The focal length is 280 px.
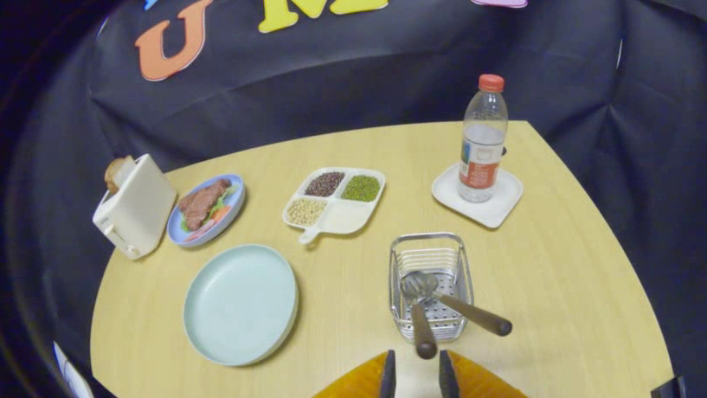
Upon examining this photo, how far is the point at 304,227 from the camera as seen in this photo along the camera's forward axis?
0.45 metres

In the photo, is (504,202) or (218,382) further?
(504,202)

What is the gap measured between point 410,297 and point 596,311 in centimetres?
24.1

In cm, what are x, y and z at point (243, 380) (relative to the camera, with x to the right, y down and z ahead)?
(-16.7, 25.2, 26.7)

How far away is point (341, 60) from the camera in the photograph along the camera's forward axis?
0.67m

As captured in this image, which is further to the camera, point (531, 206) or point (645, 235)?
point (645, 235)

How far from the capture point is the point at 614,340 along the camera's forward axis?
171 mm

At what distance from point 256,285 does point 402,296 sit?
22.4 centimetres

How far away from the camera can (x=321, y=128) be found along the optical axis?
0.81 meters

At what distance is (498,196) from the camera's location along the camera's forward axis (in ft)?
1.35

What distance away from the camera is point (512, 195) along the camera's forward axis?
0.40 metres

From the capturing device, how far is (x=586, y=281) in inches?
9.94

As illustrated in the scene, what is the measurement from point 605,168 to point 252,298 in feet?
3.27

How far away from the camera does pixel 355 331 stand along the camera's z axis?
29.9 centimetres

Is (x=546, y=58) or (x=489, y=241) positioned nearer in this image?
(x=489, y=241)

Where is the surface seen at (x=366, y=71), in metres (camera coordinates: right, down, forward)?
(0.011, -0.399, 0.686)

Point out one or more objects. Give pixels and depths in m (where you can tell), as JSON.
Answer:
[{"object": "plate", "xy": [240, 304], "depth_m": 0.361}, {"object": "wire cutlery holder", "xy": [429, 285]}]

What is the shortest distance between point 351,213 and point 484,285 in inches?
9.66
